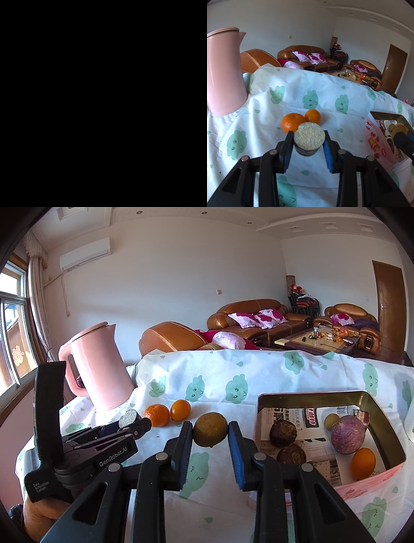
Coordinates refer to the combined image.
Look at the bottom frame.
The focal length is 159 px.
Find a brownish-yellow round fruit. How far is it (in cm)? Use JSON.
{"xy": [210, 428], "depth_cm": 10.9}
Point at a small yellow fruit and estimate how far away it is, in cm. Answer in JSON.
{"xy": [331, 420], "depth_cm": 17.3}
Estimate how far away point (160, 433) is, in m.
0.255
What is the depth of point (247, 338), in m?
1.953
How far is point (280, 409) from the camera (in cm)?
22.9
